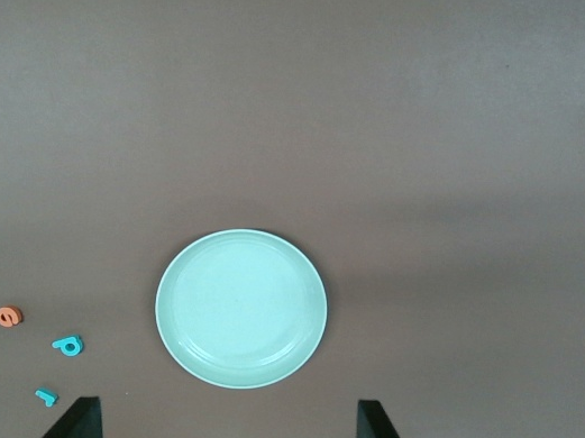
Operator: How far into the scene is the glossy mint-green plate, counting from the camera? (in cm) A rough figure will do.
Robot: Close to 52 cm.
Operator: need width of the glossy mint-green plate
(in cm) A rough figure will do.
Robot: Something like 20 cm.
